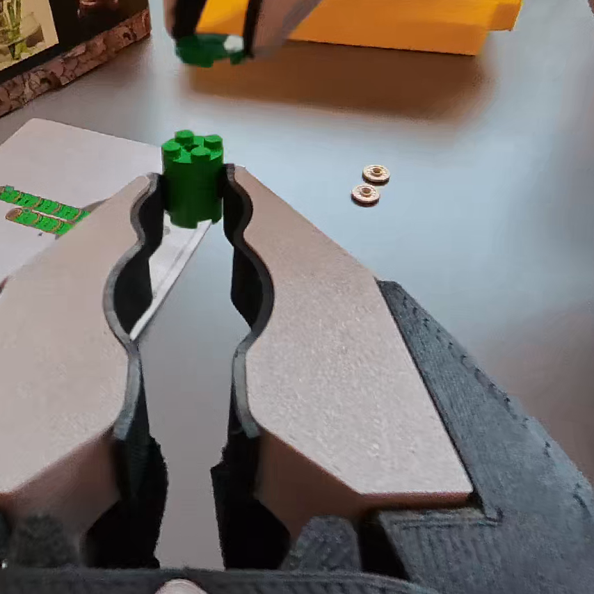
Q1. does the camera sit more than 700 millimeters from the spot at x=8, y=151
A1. no

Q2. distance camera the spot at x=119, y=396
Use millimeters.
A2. 75

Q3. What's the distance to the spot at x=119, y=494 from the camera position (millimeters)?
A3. 77

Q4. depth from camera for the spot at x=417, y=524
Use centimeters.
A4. 6.8

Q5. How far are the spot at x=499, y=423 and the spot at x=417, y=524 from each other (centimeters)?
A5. 1.9

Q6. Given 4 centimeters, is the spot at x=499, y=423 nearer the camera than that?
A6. no

